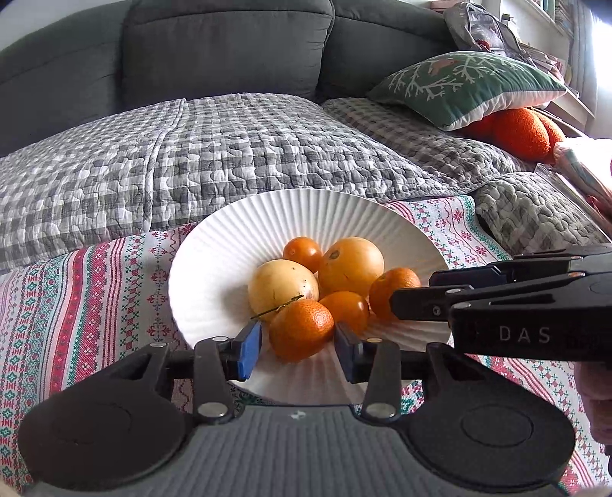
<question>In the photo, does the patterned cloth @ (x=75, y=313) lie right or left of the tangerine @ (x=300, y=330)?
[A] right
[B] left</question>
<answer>[B] left</answer>
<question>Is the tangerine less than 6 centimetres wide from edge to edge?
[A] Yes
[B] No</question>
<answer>[A] Yes</answer>
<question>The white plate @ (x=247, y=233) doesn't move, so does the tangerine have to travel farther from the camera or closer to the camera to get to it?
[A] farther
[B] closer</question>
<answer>[A] farther</answer>
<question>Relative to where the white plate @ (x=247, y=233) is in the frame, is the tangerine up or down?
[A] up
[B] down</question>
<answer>[B] down</answer>
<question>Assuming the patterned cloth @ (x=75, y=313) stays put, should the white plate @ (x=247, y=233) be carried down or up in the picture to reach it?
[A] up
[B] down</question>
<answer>[B] down</answer>
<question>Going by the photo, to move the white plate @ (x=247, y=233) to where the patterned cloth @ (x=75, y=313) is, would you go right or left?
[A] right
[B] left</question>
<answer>[B] left</answer>
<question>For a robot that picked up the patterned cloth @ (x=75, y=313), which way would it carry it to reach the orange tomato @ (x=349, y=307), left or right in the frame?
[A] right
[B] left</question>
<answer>[A] right</answer>
